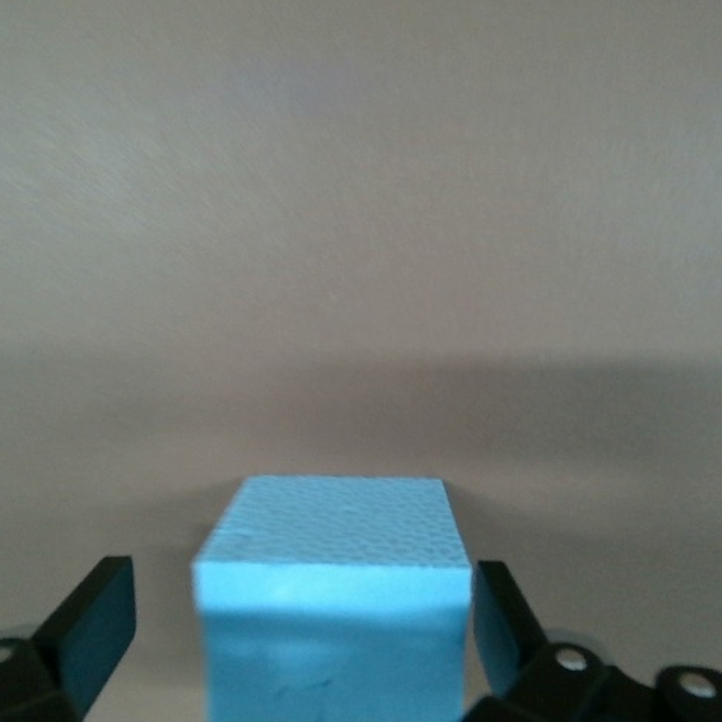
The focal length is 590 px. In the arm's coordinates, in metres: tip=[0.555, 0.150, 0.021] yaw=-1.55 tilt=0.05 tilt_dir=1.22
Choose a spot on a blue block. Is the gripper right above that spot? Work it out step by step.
Blue block: pixel (332, 594)
Where the gripper would land: (310, 574)
Offset right in the picture ≈ 0.008 m
Offset up in the picture ≈ 0.012 m (measured in the arm's xy plane; from this camera angle, the point appears below the landing spot)
Picture right, in the arm's axes = (cos(yaw), sin(yaw)) = (cos(-1.55), sin(-1.55)) = (0.021, -1.000)
Picture up, in the arm's axes = (-sin(yaw), cos(yaw)) = (1.000, 0.021)
Move = offset right · picture right + offset up · picture up = 0.008 · (0.021, -1.000) + 0.012 · (1.000, 0.021) = (0.012, -0.008) m
Goal = tip + move = (0.555, 0.150) + (0.012, -0.008) = (0.567, 0.142) m
Distance to move = √(0.012² + (-0.008)²) = 0.014 m
Lined up (within 0.02 m)? 0.014 < 0.02, so yes
